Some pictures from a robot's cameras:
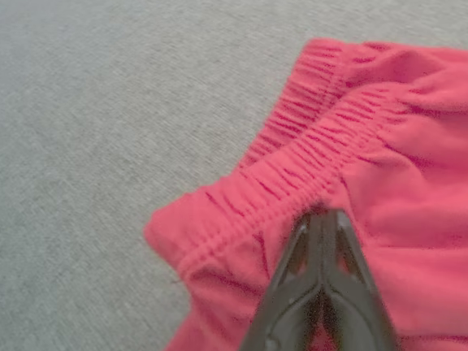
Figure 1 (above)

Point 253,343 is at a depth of 0.066 m.
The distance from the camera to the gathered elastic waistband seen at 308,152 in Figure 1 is 0.123 m.
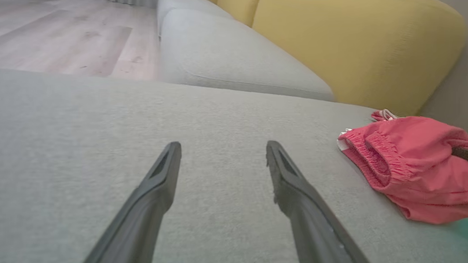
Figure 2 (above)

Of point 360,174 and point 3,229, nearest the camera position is point 3,229.
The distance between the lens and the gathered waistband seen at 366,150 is 0.283 m.
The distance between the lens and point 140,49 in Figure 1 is 0.249 m.
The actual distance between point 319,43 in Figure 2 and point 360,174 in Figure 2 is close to 0.759 m.
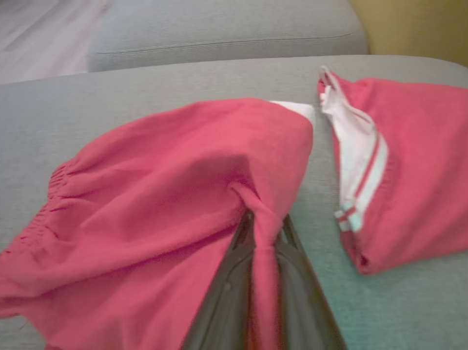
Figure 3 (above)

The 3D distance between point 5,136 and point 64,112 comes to 0.057 m.
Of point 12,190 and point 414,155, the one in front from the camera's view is point 414,155.
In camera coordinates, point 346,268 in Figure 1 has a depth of 0.080 m.
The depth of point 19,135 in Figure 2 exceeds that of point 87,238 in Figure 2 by 0.053 m.
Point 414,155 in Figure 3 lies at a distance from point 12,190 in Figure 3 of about 0.301 m.
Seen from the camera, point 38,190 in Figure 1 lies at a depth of 0.205 m.
